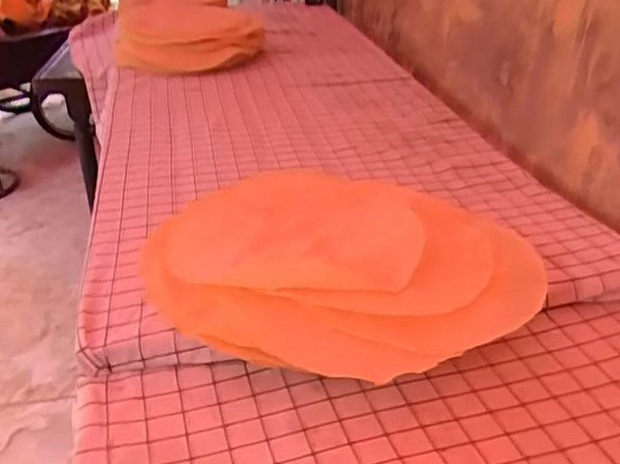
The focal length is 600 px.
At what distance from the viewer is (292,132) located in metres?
1.32

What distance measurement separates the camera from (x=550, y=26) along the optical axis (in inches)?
45.61

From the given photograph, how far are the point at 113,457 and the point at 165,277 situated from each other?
0.797ft

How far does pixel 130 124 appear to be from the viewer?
4.093 ft

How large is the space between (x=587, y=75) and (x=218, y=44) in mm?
895

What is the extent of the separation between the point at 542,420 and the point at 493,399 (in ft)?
0.18

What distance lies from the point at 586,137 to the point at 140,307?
33.57 inches

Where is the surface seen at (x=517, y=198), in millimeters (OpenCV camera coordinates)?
(361, -59, 1044)

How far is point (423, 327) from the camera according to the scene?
689 millimetres

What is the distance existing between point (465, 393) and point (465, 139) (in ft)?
2.32

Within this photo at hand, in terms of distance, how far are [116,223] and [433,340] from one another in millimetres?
545

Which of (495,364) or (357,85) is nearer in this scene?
(495,364)

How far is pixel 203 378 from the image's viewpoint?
0.73 m

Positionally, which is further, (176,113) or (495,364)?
(176,113)

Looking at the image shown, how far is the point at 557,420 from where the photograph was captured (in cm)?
66.9

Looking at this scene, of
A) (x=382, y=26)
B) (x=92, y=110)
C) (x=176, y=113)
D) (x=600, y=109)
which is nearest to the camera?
(x=600, y=109)

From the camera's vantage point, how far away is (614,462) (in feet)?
2.04

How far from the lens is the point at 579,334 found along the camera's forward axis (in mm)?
788

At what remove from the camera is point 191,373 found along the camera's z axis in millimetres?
731

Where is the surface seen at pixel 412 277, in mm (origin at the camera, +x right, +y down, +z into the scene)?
(128, 57, 745)

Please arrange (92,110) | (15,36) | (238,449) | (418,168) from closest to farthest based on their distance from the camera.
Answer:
(238,449)
(418,168)
(92,110)
(15,36)

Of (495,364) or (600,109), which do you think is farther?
(600,109)

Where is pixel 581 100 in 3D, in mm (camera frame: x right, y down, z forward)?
(493, -239, 1091)
